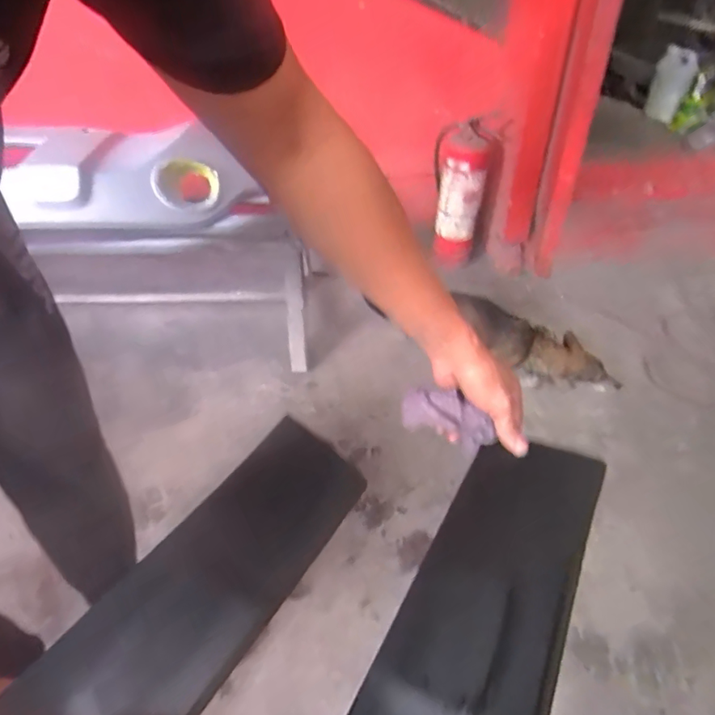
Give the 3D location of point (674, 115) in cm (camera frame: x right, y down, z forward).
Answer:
(148.4, -113.2, 233.1)

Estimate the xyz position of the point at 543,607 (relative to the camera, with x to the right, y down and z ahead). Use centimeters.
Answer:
(15.5, 20.8, 41.6)

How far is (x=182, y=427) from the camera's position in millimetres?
1227

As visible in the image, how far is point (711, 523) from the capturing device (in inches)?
46.88

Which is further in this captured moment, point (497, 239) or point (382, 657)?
point (497, 239)

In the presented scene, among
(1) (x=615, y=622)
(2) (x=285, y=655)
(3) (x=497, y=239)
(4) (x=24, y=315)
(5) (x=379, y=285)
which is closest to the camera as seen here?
(5) (x=379, y=285)

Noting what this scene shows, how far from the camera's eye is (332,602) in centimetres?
90.6

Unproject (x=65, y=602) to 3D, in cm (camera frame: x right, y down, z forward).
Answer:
(-51.9, 43.7, 88.8)

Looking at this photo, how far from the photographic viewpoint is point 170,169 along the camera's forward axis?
4.179 feet

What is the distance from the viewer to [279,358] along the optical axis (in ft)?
4.595

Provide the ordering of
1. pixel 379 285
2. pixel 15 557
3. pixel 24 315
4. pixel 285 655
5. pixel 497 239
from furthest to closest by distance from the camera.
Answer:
pixel 497 239
pixel 15 557
pixel 285 655
pixel 24 315
pixel 379 285

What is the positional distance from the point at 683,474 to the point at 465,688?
1.112 metres

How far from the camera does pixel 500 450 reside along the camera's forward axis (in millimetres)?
539

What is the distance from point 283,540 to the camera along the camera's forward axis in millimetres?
478

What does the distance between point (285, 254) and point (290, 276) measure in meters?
0.057

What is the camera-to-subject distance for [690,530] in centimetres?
122.8

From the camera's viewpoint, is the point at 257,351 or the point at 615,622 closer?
the point at 615,622

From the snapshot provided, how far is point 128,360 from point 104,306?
0.211m

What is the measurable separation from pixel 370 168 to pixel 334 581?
78.6 centimetres

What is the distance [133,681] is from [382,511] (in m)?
0.715

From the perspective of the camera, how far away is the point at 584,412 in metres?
1.255

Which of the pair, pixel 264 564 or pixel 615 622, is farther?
pixel 615 622

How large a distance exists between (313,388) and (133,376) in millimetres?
482
